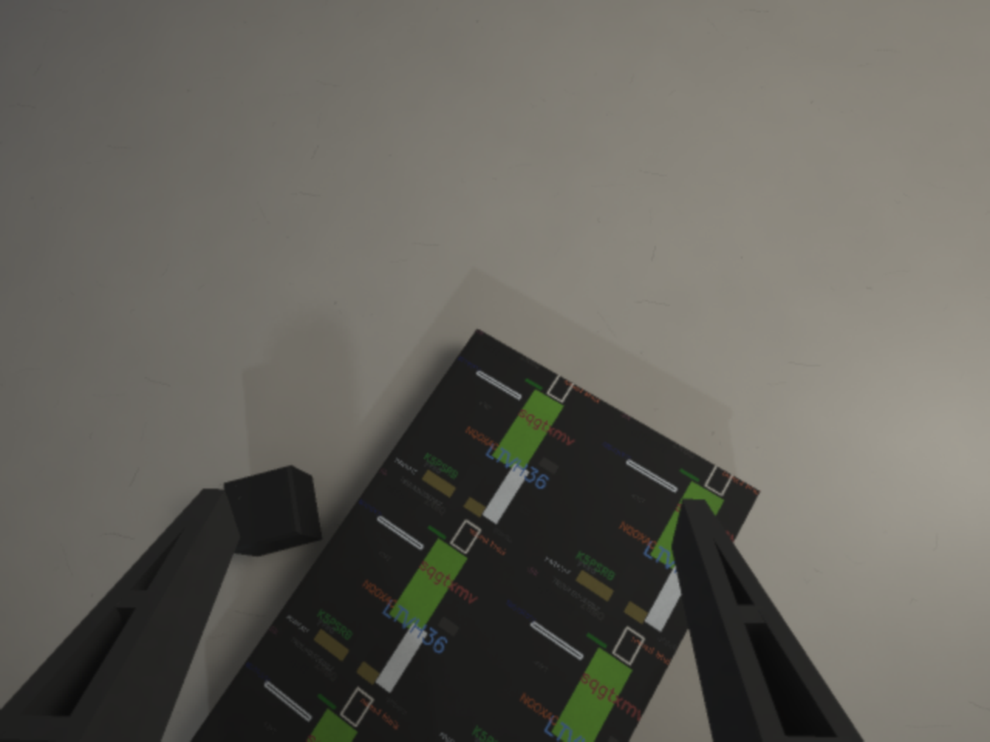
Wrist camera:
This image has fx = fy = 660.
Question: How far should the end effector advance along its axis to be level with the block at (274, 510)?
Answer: Approximately 72 mm.

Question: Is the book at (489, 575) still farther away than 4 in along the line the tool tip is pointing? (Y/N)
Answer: N

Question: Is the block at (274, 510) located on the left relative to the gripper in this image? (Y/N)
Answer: Y

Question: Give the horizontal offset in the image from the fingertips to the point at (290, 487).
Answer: 68 mm left, roughly.

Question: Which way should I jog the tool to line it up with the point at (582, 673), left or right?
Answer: Right, judging by the image.

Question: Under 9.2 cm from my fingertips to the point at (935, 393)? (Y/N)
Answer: N

